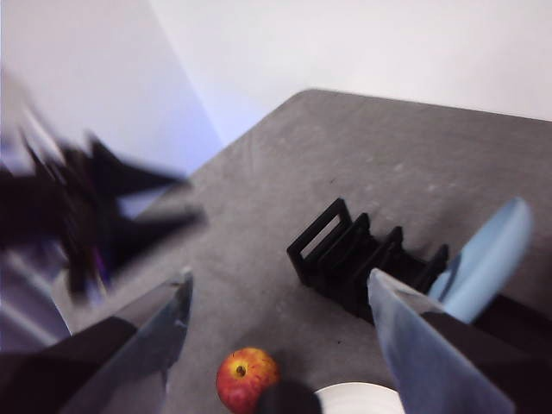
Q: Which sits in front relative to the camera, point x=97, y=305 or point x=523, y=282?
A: point x=523, y=282
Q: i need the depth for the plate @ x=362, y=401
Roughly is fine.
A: 42cm
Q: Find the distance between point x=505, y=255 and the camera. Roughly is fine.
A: 31cm
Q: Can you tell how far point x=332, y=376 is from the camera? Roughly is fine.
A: 47cm
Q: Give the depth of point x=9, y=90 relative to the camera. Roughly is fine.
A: 112cm
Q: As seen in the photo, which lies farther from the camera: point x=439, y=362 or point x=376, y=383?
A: point x=376, y=383
